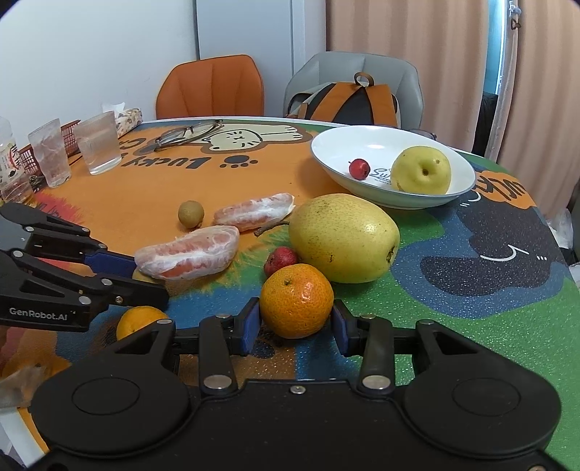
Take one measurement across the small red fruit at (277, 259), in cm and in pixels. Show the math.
True span ~ 2.4 cm
Edges: (263, 266), (294, 252)
Span in pixels = sqrt((294 - 263)**2 + (266 - 252)**2) = 34 px
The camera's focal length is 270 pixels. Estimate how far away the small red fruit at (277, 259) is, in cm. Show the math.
Depth = focal length * true span / span in pixels = 270 * 2.4 / 34 = 19.1 cm
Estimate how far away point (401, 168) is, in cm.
23.7
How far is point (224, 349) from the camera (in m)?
0.074
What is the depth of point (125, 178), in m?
0.351
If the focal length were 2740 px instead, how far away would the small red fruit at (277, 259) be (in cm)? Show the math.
Depth = focal length * true span / span in pixels = 2740 * 2.4 / 34 = 193.4 cm
